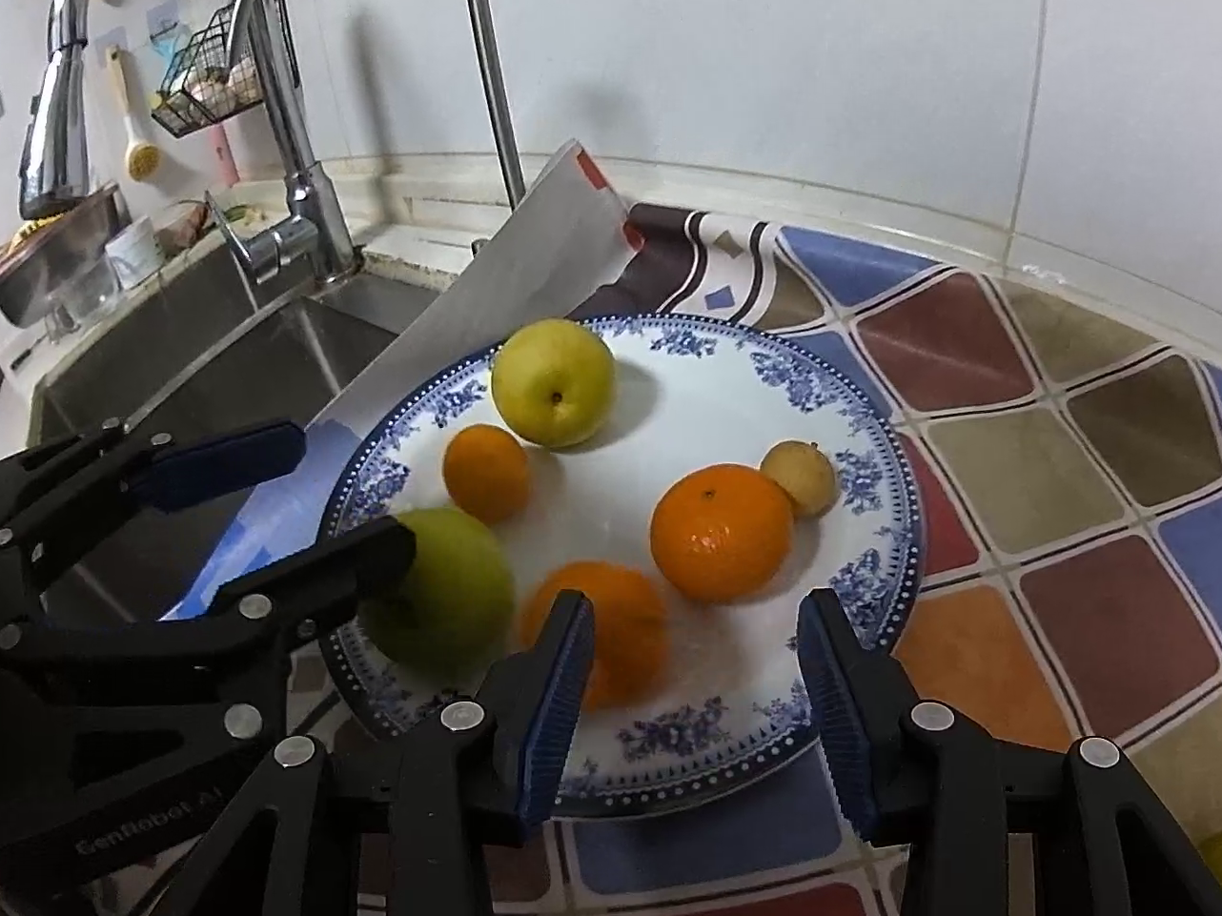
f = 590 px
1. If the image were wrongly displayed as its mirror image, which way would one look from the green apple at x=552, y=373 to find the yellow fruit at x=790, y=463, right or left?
left
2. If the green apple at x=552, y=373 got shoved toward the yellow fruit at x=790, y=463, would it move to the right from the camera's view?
yes
